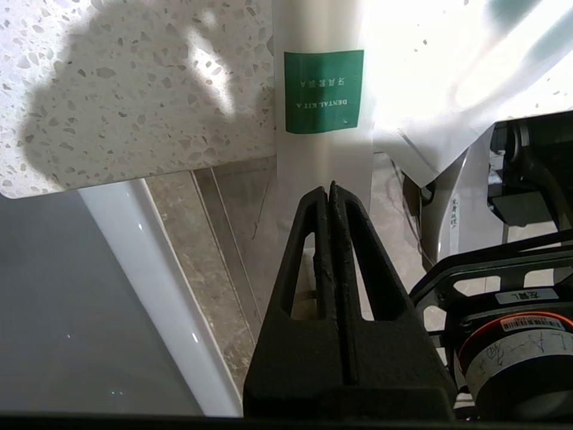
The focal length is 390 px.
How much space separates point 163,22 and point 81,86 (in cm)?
4.3

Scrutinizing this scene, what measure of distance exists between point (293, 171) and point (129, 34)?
3.04 inches

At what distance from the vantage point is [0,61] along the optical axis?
152 millimetres

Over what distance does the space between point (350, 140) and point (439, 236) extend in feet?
2.44

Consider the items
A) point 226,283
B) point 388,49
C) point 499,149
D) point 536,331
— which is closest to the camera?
point 388,49

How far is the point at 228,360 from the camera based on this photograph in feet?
2.01

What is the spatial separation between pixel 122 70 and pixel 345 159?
0.09m

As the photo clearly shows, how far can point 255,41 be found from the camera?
0.14 meters

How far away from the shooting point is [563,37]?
0.427ft

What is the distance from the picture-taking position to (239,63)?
0.14 m

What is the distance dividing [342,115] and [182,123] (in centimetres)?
6.4

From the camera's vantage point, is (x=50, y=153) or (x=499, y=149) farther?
(x=499, y=149)

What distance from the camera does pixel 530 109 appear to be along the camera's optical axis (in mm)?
145

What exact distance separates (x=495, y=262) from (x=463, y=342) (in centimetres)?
6.3

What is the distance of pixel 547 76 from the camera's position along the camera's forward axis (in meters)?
0.14

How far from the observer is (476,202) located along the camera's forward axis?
773 mm

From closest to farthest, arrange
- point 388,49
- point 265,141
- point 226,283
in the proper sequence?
point 388,49 → point 265,141 → point 226,283

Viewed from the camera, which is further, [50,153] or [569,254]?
[569,254]

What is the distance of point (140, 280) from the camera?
0.51 meters

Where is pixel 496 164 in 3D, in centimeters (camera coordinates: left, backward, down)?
(-40.9, -75.4, -9.8)

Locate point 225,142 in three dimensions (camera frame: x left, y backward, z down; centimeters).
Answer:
(2.5, -16.2, -2.9)

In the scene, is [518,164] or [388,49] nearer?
[388,49]

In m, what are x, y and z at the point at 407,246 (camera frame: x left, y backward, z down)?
(-0.350, -1.117, 0.091)
